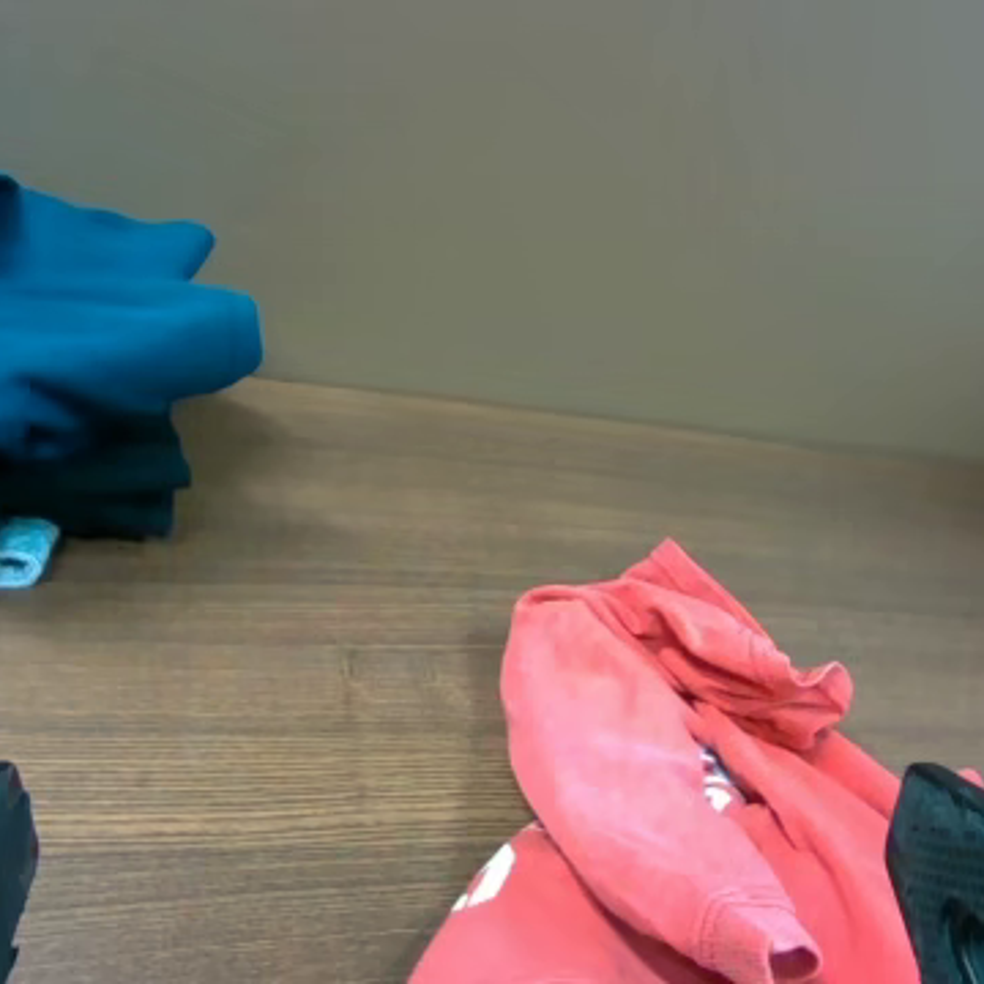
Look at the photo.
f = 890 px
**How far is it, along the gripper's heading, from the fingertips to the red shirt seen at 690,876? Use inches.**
around 4.4 inches

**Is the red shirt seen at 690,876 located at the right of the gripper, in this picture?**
yes

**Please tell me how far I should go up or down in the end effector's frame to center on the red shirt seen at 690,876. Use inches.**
down by 5.6 inches

